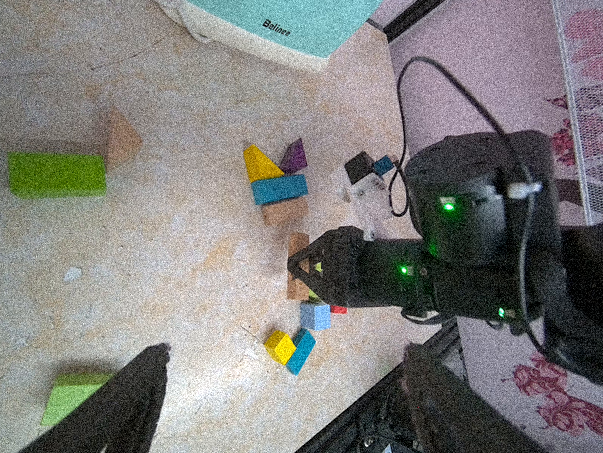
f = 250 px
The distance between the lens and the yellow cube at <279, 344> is 0.313m.
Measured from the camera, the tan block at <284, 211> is 0.358m away.
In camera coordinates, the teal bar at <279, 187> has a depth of 0.354m.
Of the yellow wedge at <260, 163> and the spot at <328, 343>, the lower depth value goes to the yellow wedge at <260, 163>.
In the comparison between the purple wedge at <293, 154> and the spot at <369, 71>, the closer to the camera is the purple wedge at <293, 154>.
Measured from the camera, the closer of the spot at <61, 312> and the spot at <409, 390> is the spot at <409, 390>.
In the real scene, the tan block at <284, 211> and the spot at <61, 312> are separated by 0.256m, point to point.
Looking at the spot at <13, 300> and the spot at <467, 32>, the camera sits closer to the spot at <13, 300>.
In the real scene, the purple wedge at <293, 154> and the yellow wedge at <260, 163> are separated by 0.063m, point to point.
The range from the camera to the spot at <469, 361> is 0.691m.
